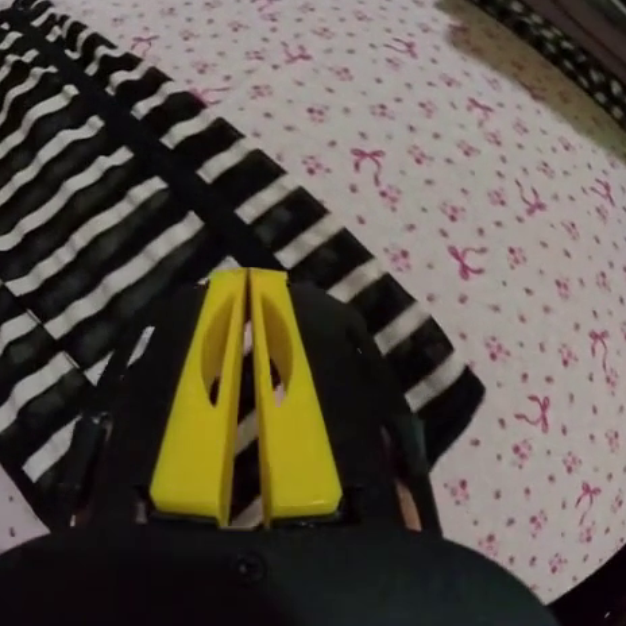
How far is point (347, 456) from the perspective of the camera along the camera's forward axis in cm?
7.1

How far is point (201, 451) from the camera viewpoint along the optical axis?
0.067m

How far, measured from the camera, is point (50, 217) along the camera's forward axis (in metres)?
0.193

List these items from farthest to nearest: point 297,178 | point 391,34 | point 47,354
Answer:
1. point 391,34
2. point 297,178
3. point 47,354

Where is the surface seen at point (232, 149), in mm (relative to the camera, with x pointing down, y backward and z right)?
(-103, -218, -48)

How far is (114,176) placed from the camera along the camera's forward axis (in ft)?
0.672

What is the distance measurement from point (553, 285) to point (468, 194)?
88 millimetres

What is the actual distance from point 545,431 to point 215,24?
39.2 cm

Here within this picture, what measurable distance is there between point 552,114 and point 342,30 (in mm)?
203

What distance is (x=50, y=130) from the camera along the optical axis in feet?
0.658

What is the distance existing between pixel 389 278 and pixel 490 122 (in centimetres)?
17.2

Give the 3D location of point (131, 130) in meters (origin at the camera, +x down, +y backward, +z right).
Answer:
(-0.122, -0.211, -0.118)

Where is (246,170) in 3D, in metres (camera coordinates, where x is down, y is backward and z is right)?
(-0.087, -0.217, -0.039)

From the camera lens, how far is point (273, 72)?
246 millimetres

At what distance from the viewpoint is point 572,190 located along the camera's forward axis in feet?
0.867

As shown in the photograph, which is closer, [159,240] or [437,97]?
[159,240]

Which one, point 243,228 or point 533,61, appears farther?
point 533,61

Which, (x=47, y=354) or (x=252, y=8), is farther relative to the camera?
(x=252, y=8)

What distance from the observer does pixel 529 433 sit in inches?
8.59

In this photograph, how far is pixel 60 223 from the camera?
0.193 m

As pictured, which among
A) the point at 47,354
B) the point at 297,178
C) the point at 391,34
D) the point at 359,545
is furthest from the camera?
the point at 391,34

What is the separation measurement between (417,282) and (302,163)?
104 mm

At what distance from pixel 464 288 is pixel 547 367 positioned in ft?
0.262
